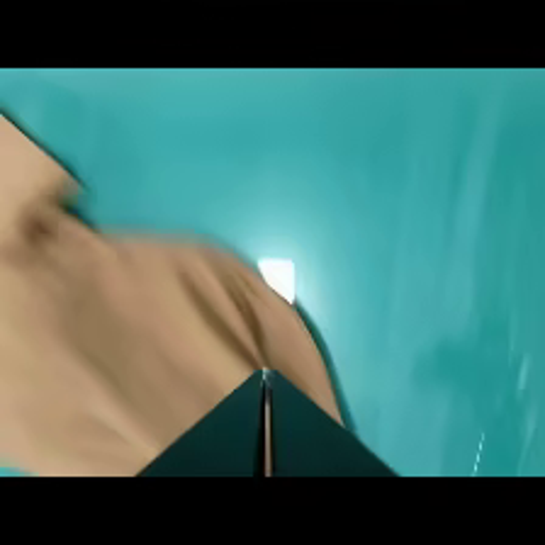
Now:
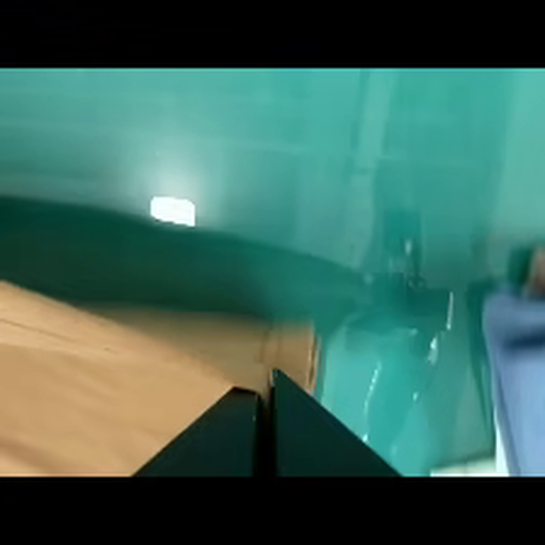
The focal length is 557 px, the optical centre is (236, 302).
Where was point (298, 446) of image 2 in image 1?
on the gripper
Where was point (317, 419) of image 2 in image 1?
on the gripper
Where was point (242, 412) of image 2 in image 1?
on the gripper
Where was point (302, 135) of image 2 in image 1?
out of view
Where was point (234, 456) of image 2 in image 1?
on the gripper
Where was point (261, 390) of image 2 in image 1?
on the gripper
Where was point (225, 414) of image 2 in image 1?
on the gripper
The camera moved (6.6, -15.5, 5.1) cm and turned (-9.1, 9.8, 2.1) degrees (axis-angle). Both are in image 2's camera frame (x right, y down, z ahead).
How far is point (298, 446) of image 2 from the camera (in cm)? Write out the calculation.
In image 1: it moves with the camera, so can't triangulate
Depth ≈ 11.6 cm
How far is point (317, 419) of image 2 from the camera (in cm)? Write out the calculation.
In image 1: it moves with the camera, so can't triangulate
Depth ≈ 12.8 cm
